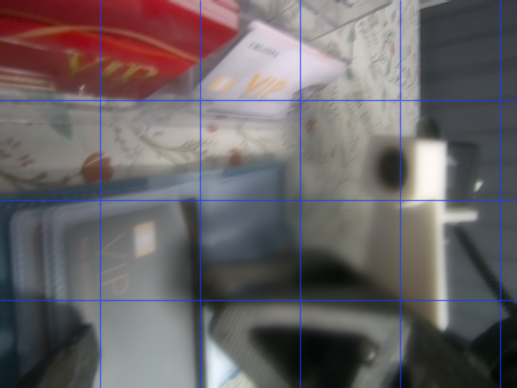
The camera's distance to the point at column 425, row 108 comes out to 671 mm.
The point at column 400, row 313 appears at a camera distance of 132 mm.
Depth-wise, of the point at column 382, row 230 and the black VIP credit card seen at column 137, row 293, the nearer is the black VIP credit card seen at column 137, row 293.
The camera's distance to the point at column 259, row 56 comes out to 116 mm.
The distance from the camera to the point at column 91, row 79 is 94 mm.
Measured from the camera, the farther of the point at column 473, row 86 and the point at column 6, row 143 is the point at column 473, row 86.
